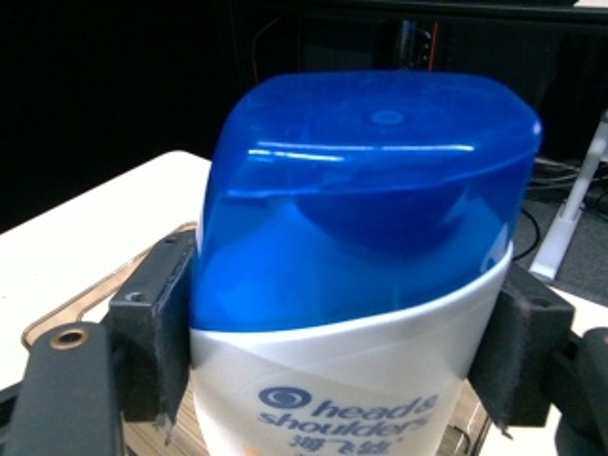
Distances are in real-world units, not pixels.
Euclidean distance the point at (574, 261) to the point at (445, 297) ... 1475mm
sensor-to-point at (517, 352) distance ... 73mm
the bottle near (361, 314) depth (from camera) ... 64mm
